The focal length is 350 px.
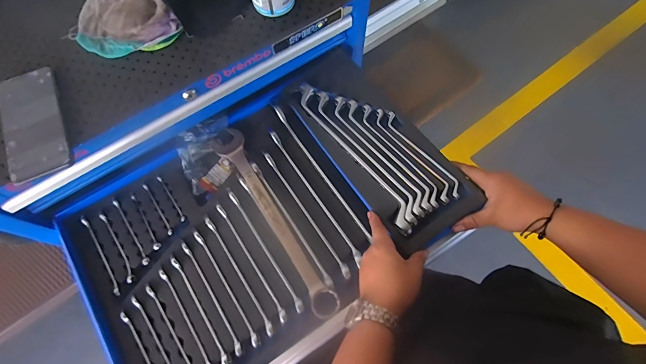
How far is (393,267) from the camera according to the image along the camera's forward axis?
1.472ft

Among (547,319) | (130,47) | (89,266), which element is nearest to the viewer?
(547,319)

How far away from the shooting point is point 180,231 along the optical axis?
0.581 m

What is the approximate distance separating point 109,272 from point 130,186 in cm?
14.3

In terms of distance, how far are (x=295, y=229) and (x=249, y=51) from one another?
11.21 inches

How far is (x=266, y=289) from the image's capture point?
0.544m

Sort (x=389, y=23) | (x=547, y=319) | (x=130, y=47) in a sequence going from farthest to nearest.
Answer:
1. (x=389, y=23)
2. (x=130, y=47)
3. (x=547, y=319)

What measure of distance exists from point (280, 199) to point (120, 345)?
1.046 ft

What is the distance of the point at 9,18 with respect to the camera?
52.6cm

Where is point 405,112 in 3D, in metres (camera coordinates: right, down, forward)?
(0.364, -0.304, 1.535)

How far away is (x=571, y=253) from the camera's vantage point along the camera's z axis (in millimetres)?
455

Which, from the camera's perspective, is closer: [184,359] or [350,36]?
[184,359]

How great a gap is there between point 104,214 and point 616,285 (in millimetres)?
741

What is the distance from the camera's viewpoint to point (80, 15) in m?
0.524

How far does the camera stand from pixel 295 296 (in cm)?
53.6

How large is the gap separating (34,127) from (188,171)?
0.721ft

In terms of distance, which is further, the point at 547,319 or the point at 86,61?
the point at 86,61

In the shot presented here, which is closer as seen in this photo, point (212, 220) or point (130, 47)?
point (130, 47)

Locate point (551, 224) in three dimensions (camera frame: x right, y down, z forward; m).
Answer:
(0.303, 0.056, 0.462)

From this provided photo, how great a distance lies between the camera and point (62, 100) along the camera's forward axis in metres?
0.475

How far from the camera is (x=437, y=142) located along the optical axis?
5.228 ft

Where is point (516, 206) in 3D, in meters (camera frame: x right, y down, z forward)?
(0.264, 0.034, 0.476)

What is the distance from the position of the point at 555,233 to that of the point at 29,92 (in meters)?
0.729
